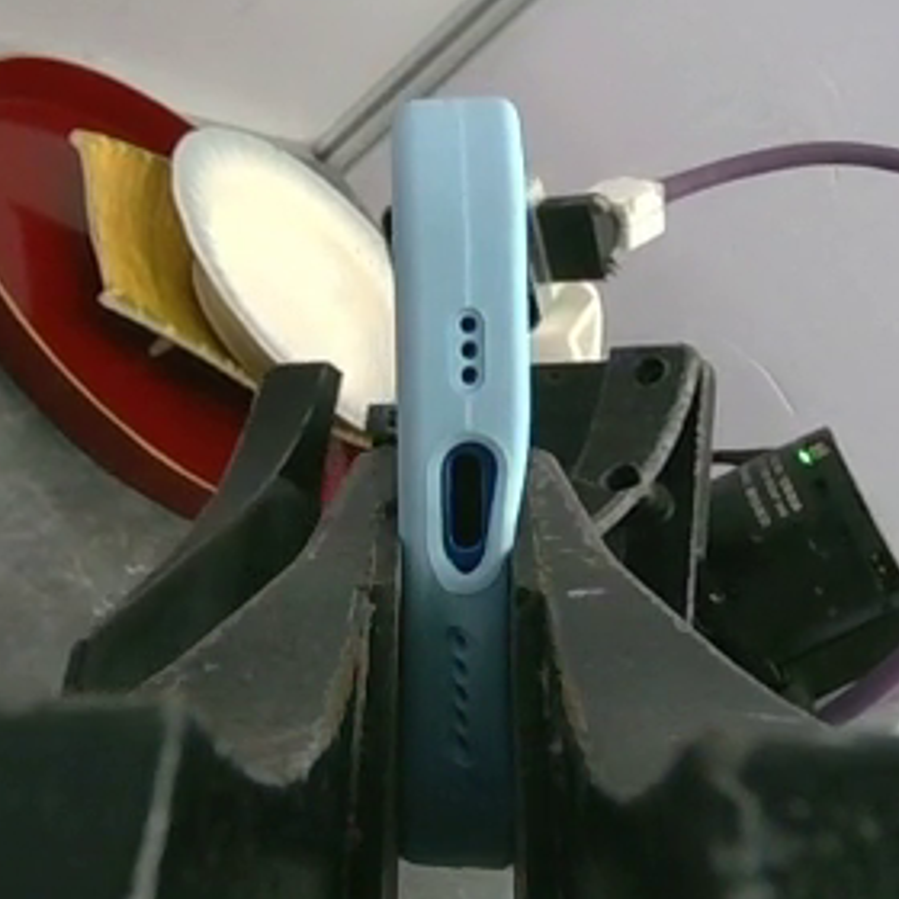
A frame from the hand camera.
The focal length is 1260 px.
### Give an estimate of the distance between the phone at [457, 158] and the red plate at [158, 418].
48 cm

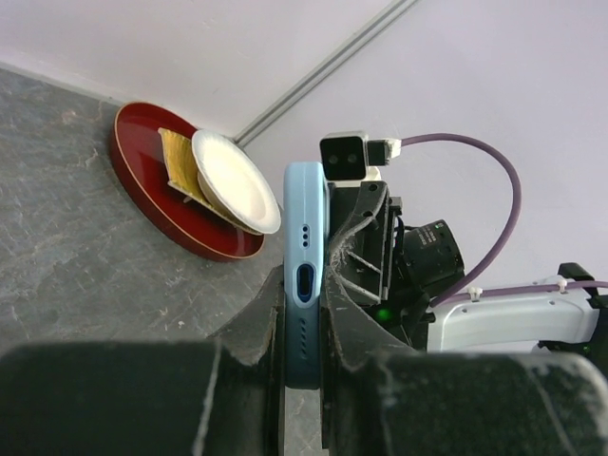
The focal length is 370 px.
### Give an estimate of the distance between the red plate at [136, 146] and the phone at [305, 184].
49 cm

